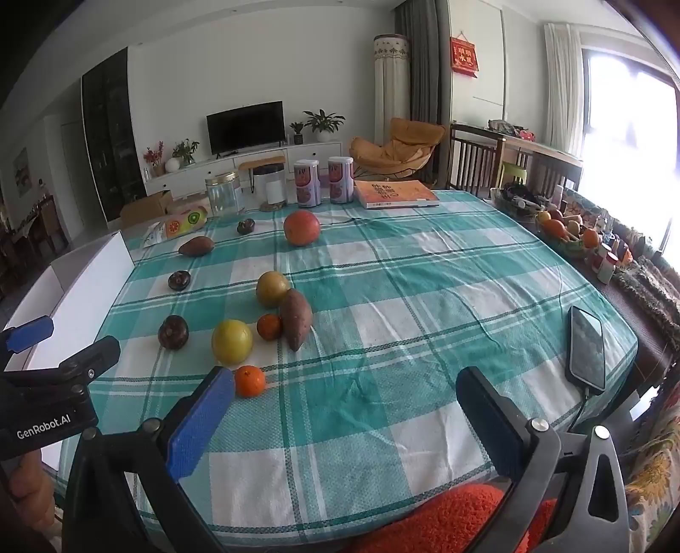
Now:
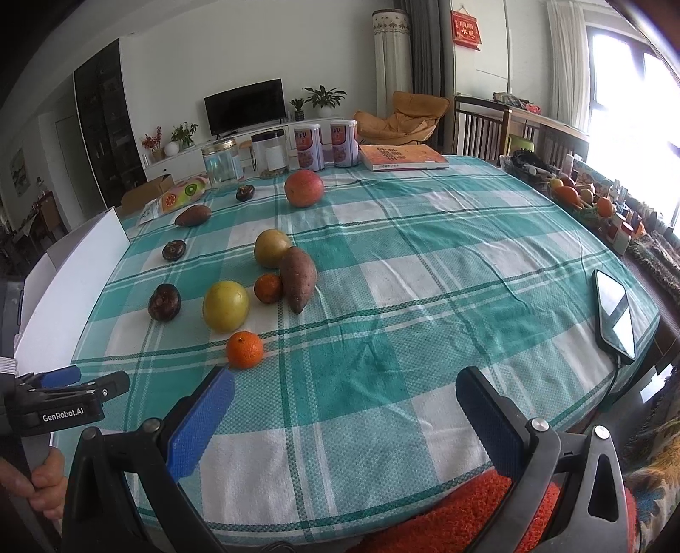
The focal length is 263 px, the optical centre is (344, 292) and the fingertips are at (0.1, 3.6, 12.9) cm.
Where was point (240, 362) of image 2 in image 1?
[245, 391]
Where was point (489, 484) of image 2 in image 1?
[453, 498]
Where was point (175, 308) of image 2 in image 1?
[184, 339]
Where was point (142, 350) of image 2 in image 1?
[152, 375]
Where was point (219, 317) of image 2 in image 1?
[228, 354]
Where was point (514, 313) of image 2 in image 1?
[487, 353]
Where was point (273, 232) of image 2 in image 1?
[273, 274]
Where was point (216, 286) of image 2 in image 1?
[224, 325]
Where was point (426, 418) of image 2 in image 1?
[402, 443]
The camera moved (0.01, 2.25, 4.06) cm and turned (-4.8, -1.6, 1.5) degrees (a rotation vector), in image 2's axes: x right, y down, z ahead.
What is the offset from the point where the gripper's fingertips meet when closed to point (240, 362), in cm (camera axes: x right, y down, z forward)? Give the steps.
Match in image 1: (245, 391)
Lens distortion: too large to triangulate
Depth ≈ 20.9 cm
Right of the camera ≈ -9.0 cm
Down from the camera ≈ 6.0 cm
Offset = (right, down, depth) − fingertips = (-9.0, 6.0, 20.9) − (0.1, 3.6, 12.9) = (-9.1, 2.4, 8.0) cm
Between the fingers? no
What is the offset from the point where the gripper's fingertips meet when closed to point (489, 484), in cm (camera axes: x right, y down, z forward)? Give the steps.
Match in image 1: (453, 498)
Lens distortion: too large to triangulate
Depth ≈ 12.1 cm
Right of the camera ≈ 9.9 cm
Down from the camera ≈ 13.0 cm
Offset = (right, down, depth) − fingertips = (9.9, 13.0, 12.1) − (0.1, 3.6, 12.9) = (9.8, 9.4, -0.8) cm
Between the fingers? no
